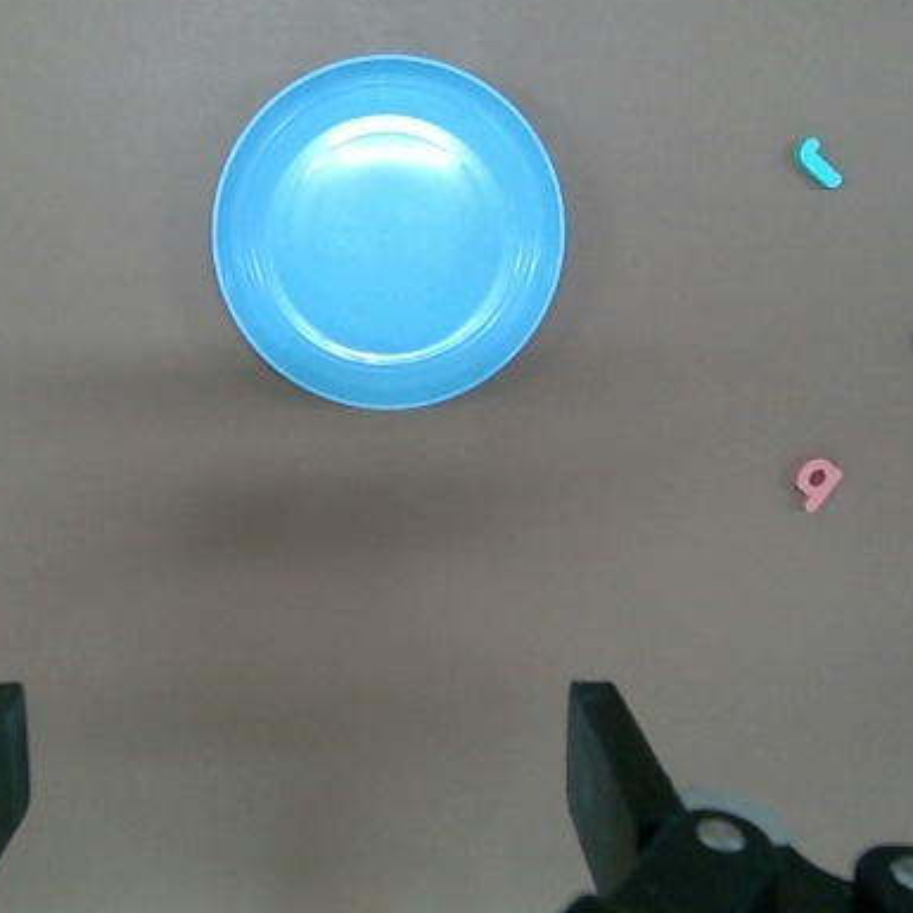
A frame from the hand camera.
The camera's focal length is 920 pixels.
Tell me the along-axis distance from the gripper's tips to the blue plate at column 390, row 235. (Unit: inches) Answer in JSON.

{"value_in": 15.0}

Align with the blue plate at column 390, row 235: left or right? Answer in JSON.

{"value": "right"}

